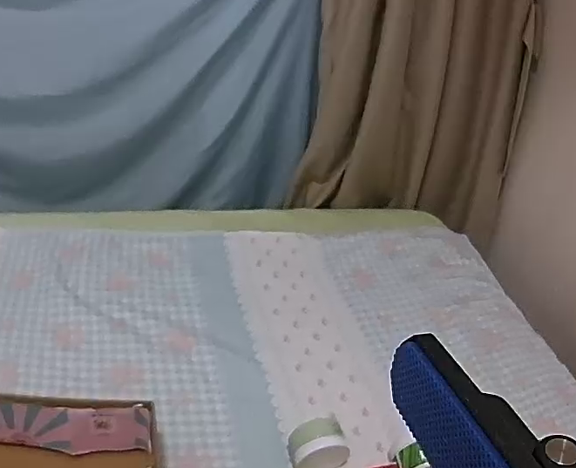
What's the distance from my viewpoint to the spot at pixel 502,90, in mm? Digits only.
1126
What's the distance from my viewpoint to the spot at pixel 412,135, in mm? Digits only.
1160
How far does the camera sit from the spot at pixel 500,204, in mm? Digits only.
1258
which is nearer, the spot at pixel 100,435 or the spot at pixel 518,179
spot at pixel 100,435
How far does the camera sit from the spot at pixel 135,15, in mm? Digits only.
1001
